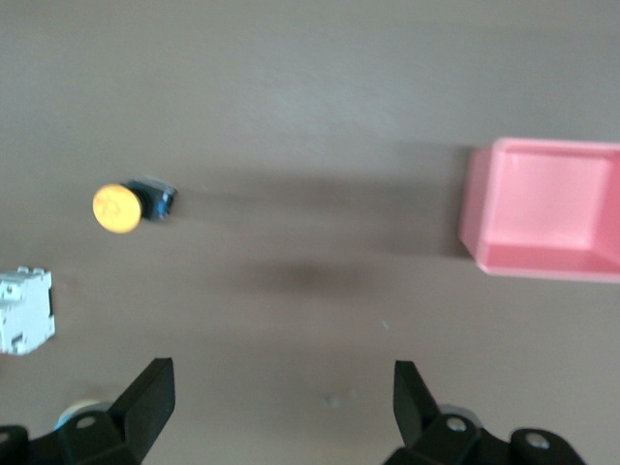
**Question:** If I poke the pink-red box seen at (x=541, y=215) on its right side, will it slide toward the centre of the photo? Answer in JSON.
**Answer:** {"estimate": "yes"}

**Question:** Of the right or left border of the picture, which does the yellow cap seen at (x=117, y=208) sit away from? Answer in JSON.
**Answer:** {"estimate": "right"}

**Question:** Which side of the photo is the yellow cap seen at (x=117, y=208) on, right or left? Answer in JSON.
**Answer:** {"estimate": "left"}

